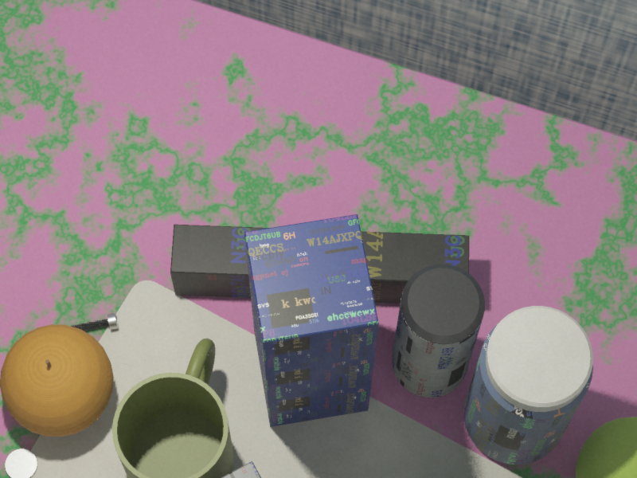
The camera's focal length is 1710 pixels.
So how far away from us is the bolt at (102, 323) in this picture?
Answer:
It's about 119.9 cm away.
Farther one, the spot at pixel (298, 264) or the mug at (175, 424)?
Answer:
The mug at (175, 424) is further.
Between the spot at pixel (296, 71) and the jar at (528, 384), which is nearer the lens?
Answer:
The jar at (528, 384) is the nearer one.
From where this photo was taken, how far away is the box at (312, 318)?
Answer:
Around 100.2 cm.
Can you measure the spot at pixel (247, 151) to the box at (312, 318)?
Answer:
~28.0 cm
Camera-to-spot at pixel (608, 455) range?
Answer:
111.0 cm, roughly.
